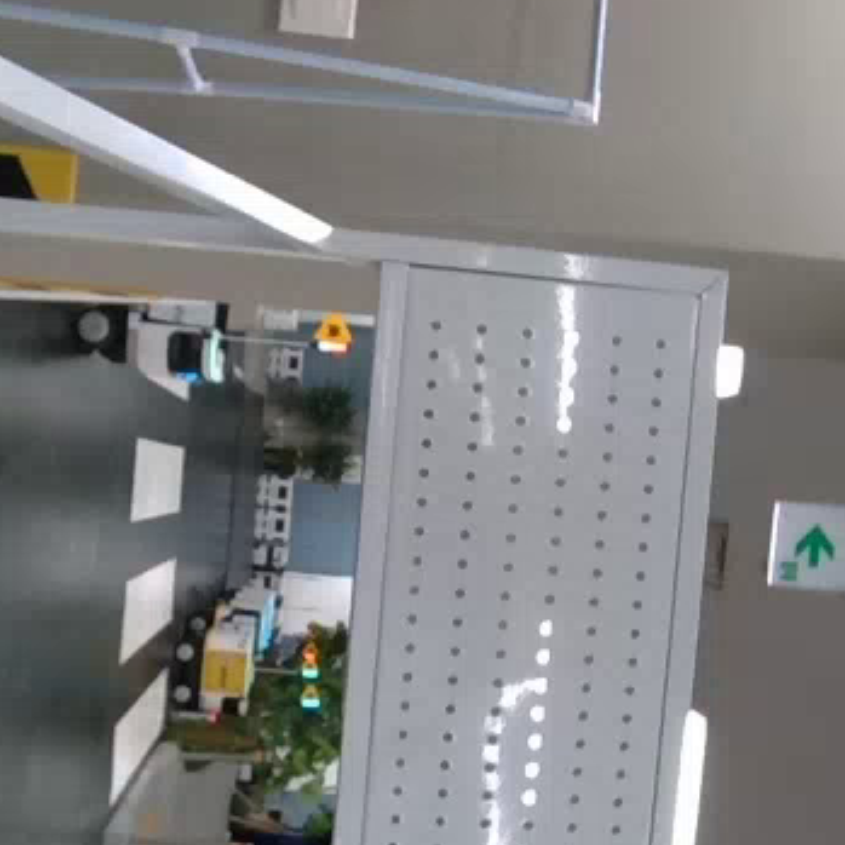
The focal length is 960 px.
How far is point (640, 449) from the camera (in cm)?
52.8
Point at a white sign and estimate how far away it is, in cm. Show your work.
Position in the image: (817, 536)
Edge pixels: (813, 588), (818, 504)
Size in the image = √((818 - 813)² + (588 - 504)²) = 84 px
Real size ≈ 22.3 cm
Distance from the camera = focal length × real size / size in the image = 960 × 22.3 / 84 = 254.9 cm
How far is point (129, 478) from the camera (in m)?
6.234
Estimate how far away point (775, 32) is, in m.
1.518
